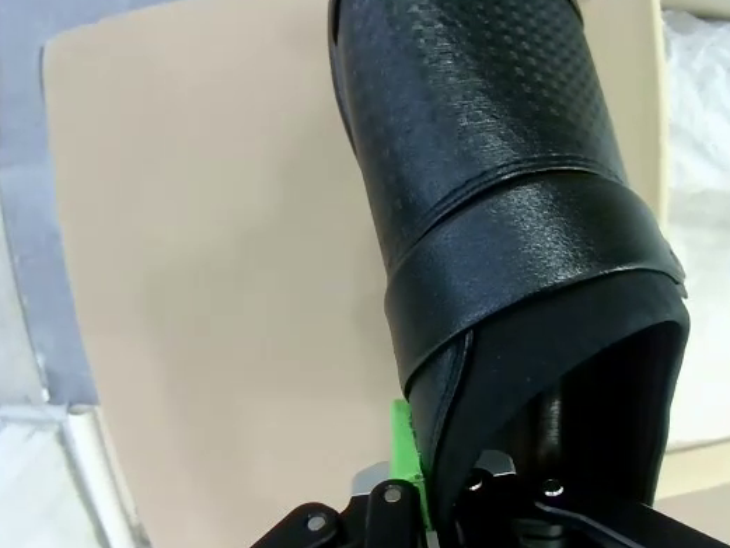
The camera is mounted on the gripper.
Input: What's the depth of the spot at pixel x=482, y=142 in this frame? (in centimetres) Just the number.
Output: 10.2
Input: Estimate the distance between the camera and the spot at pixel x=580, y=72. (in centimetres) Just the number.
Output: 11.4
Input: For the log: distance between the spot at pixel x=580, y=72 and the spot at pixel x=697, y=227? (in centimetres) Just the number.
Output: 25.1
